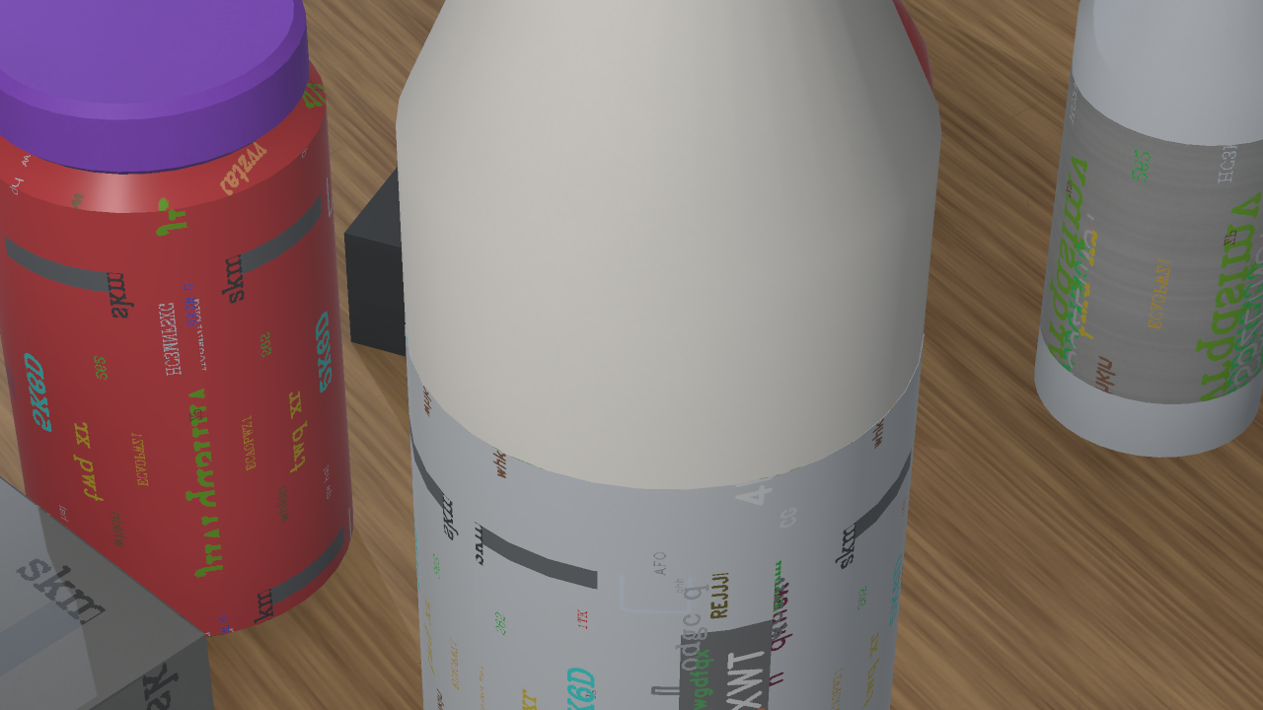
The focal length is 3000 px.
Distance between the surface at (x=53, y=468) and the jar at (x=176, y=295) please
Roughly is fine. around 6 centimeters
Distance between the surface at (x=86, y=627) and the surface at (x=927, y=607) please
Roughly is fine. around 19 centimeters
Distance between the surface at (x=287, y=410) and the surface at (x=91, y=669) please
Roughly is fine. around 9 centimeters
Distance between the surface at (x=186, y=75) and the surface at (x=573, y=536) please
Roughly is fine. around 15 centimeters
Let me know whether the surface at (x=927, y=607) is farther from the camera than 30 centimeters. Write 1 for yes and 0 for no. 1
Given the surface at (x=573, y=536) and the jar at (x=176, y=295), return the one farther from the camera. the jar at (x=176, y=295)
distance camera the surface at (x=186, y=75)
Roughly is fine. around 52 centimeters
The surface at (x=287, y=410) — depth? Roughly is fine. around 57 centimeters
